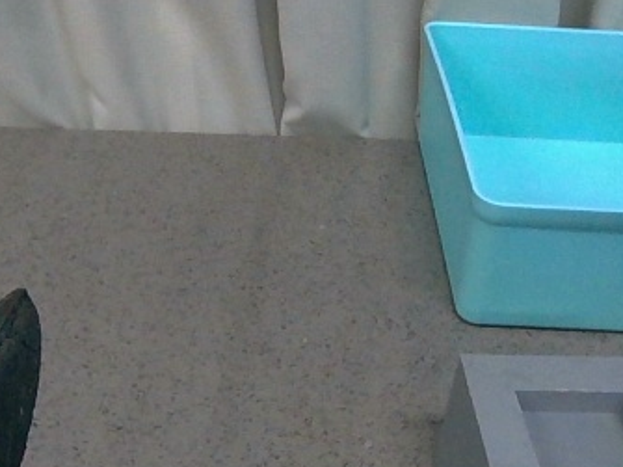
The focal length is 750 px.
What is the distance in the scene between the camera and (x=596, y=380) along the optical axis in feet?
1.131

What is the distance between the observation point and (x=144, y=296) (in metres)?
0.478

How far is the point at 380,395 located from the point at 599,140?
13.95 inches

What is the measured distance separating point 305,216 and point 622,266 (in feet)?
0.722

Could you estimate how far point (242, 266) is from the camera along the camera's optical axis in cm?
50.6

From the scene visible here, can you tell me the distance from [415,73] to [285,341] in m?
0.282

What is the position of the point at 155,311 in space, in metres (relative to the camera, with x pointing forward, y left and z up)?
(0.468, 0.098, -0.049)

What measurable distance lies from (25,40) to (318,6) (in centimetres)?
24.4

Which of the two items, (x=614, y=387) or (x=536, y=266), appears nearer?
(x=614, y=387)

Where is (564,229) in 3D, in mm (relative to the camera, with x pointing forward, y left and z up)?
(415, -138, 3)

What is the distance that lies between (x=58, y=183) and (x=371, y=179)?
0.810ft

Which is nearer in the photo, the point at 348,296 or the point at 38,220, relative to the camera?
the point at 348,296

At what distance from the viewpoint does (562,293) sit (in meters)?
0.451

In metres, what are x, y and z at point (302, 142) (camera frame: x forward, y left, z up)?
(0.636, 0.008, 0.079)

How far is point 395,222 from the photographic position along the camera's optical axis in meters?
0.556

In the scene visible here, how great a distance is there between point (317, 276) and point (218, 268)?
0.066 m

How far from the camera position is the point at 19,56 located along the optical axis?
591 millimetres

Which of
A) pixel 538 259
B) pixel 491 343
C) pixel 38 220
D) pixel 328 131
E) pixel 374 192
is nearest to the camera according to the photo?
pixel 538 259

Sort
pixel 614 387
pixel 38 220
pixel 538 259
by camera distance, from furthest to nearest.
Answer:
pixel 38 220 > pixel 538 259 > pixel 614 387

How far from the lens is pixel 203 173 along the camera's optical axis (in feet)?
1.938

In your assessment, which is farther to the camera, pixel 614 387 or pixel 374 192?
pixel 374 192

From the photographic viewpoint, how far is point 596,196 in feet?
1.945

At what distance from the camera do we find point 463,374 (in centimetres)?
34.4
